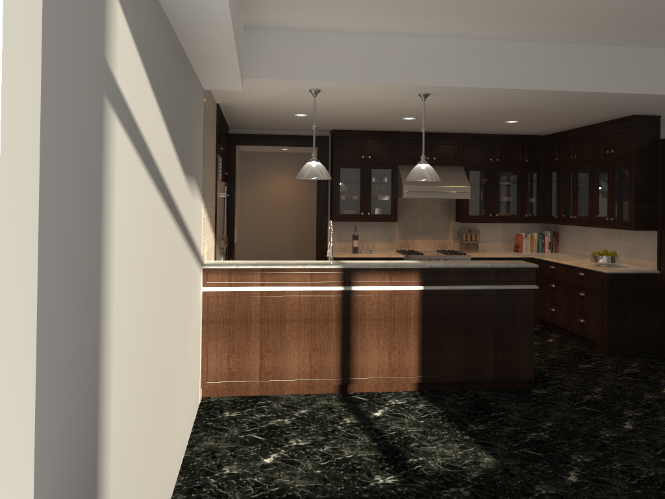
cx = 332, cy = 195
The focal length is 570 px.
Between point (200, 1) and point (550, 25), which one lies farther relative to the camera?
point (550, 25)

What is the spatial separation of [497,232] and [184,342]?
19.3 ft

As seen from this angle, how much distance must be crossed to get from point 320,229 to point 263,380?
356 centimetres

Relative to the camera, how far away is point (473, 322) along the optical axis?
16.1 ft

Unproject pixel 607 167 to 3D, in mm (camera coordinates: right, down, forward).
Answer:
(3212, -327, 6696)

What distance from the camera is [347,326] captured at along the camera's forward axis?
4773mm

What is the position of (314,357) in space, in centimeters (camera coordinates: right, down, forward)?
(-15, 134, 474)

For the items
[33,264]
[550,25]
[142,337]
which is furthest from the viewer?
[550,25]

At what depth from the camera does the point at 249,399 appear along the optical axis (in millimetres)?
4641

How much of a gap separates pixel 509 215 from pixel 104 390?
7147 millimetres

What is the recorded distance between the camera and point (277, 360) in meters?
4.70

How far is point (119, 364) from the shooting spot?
1.91m

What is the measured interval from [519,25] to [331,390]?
3.32 m

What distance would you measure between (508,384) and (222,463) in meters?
2.67

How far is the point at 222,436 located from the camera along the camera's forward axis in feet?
12.9

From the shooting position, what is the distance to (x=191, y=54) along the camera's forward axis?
3454 mm

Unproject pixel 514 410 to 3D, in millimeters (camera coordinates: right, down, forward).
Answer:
(1414, 1679, 4467)

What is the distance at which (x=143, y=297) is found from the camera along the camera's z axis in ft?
7.52

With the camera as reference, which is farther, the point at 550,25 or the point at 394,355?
the point at 394,355

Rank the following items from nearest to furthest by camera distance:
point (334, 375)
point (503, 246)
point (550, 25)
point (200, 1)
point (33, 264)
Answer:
point (33, 264) → point (200, 1) → point (550, 25) → point (334, 375) → point (503, 246)

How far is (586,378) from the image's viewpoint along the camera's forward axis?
5.32 m

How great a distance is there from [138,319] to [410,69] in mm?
3301
